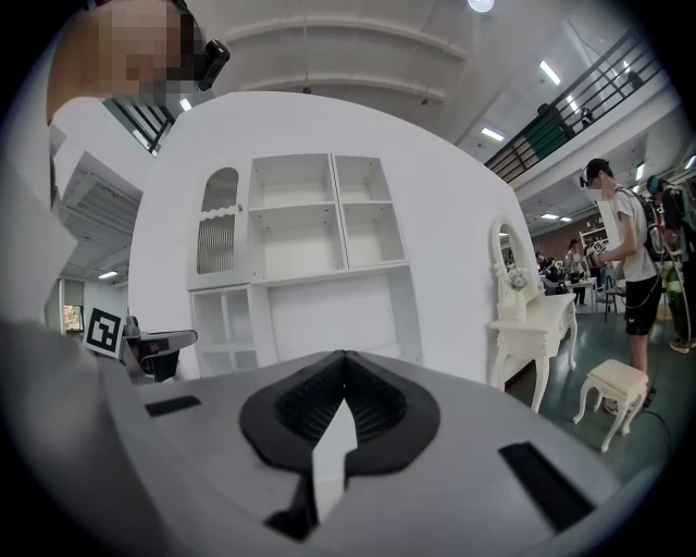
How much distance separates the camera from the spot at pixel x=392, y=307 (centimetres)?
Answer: Somewhere near 96.2 cm.
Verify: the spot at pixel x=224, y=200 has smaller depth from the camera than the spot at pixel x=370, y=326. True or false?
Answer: true
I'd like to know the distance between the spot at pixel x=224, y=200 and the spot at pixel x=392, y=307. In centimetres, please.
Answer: Best guess: 105.9 cm.
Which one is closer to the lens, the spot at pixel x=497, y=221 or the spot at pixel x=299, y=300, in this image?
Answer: The spot at pixel x=299, y=300, it seems.
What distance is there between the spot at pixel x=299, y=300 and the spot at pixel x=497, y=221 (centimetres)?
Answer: Estimated: 171.4 cm.
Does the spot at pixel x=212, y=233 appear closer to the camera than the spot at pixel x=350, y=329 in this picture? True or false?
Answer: true
